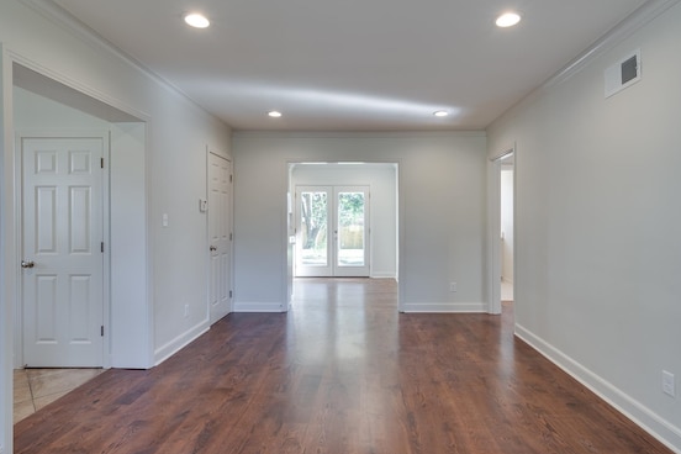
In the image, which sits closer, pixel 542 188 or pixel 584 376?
pixel 584 376

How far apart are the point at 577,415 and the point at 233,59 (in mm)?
3478

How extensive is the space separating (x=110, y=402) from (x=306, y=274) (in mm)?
5737

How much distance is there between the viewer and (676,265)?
198cm

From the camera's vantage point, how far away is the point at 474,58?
111 inches

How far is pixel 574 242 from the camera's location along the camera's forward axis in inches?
117

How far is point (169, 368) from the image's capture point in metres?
3.34

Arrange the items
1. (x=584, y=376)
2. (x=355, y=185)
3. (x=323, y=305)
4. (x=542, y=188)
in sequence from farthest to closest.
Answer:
(x=355, y=185)
(x=323, y=305)
(x=542, y=188)
(x=584, y=376)

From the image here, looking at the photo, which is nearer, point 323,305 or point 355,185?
point 323,305

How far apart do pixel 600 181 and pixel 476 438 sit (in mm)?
1919

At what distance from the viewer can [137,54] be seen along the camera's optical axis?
9.55 ft

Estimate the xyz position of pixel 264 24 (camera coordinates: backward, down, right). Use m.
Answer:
(-2.38, -1.29, -0.48)

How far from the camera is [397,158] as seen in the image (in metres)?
5.18

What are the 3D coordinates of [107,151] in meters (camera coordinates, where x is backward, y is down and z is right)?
(-3.25, -0.64, -1.94)

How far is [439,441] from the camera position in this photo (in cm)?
219

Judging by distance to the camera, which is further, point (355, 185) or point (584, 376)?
point (355, 185)

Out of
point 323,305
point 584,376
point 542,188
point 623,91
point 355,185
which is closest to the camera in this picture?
point 623,91

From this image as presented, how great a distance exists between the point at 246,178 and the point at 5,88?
3.34 metres

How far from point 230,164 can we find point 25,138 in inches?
86.9

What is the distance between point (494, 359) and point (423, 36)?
278 centimetres

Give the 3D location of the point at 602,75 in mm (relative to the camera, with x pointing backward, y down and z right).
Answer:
(-2558, -1069, 1854)

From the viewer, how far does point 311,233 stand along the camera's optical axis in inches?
331

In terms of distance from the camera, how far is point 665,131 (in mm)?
2019
